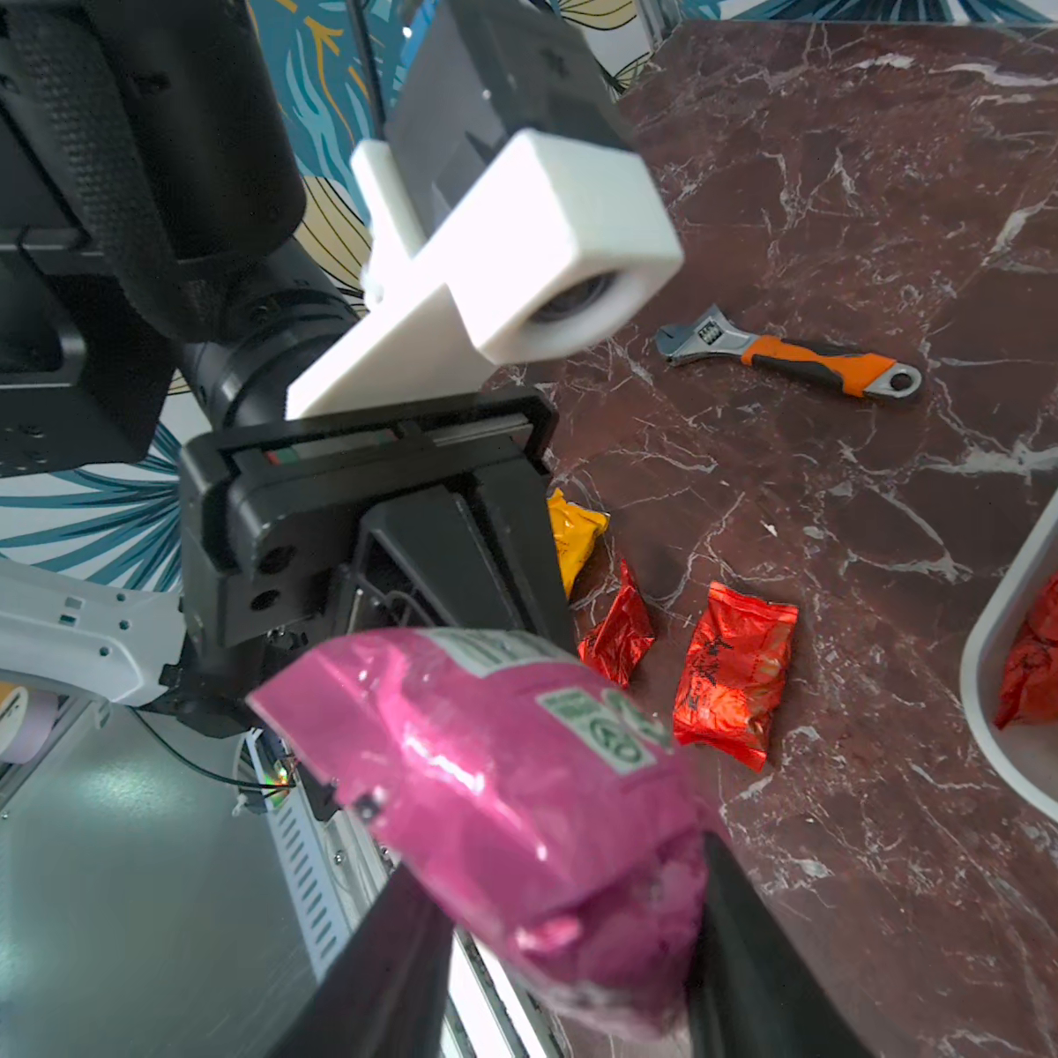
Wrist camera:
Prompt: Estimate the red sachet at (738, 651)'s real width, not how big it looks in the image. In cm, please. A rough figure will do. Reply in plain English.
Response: A grasp on the red sachet at (738, 651) requires a jaw opening of about 6 cm.

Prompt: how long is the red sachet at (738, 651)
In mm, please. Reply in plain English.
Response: In real life, the red sachet at (738, 651) is about 87 mm long.

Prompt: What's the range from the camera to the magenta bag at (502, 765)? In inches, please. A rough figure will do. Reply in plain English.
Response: From where the picture was taken, the magenta bag at (502, 765) is about 3 in away.

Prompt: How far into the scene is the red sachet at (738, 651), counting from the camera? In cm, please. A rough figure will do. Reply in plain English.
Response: From the viewpoint of this photo, the red sachet at (738, 651) is 36 cm away.

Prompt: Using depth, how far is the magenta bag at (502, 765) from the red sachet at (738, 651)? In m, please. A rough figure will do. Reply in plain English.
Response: The vector from the magenta bag at (502, 765) to the red sachet at (738, 651) has a length of 0.31 m.

